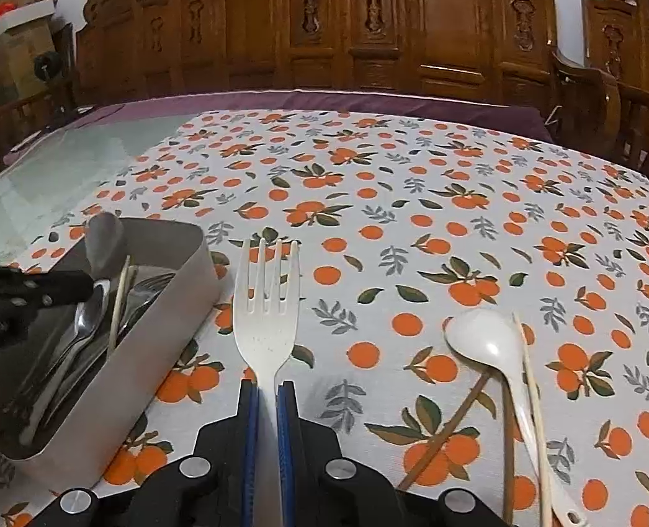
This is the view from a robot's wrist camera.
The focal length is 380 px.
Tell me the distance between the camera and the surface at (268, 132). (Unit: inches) Roughly 22.6 inches.
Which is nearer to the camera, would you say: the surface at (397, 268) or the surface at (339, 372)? The surface at (339, 372) is closest.
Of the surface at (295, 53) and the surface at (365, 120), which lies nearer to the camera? It looks like the surface at (365, 120) is nearer.
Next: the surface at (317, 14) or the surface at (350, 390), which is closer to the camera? I'd say the surface at (350, 390).
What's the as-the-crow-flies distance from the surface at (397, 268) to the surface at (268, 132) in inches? Looks like 14.5 inches.
